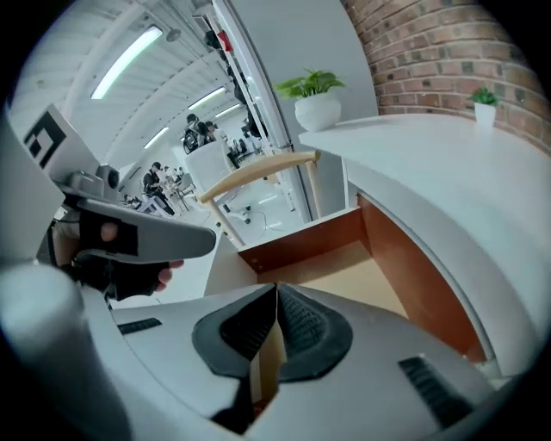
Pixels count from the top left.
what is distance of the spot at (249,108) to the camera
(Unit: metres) 0.812 metres.
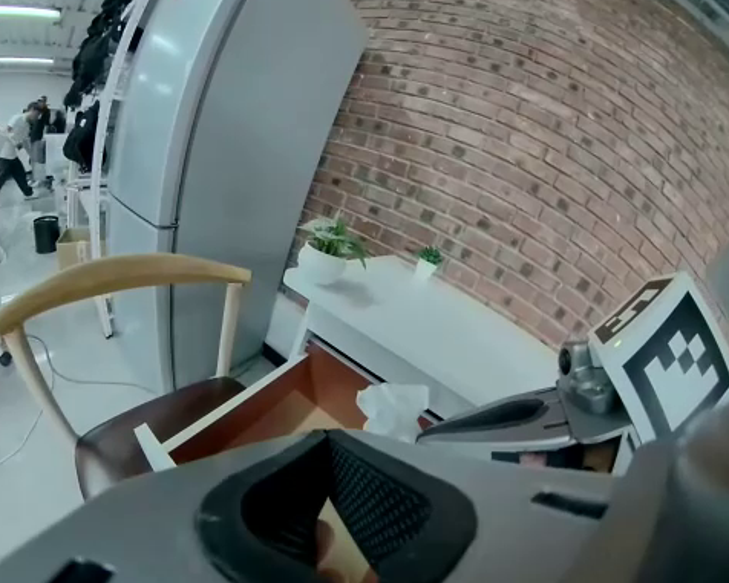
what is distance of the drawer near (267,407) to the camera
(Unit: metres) 0.338 metres.
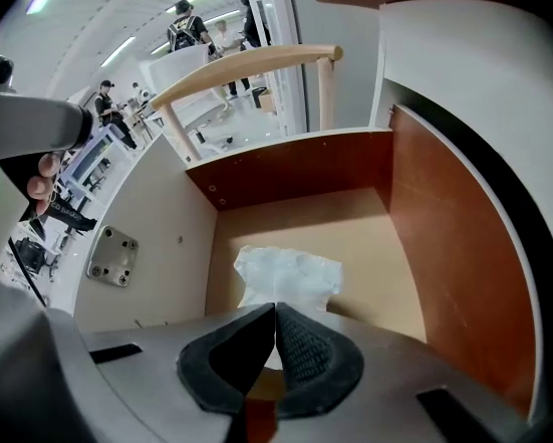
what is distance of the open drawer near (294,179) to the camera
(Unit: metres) 0.213 metres.
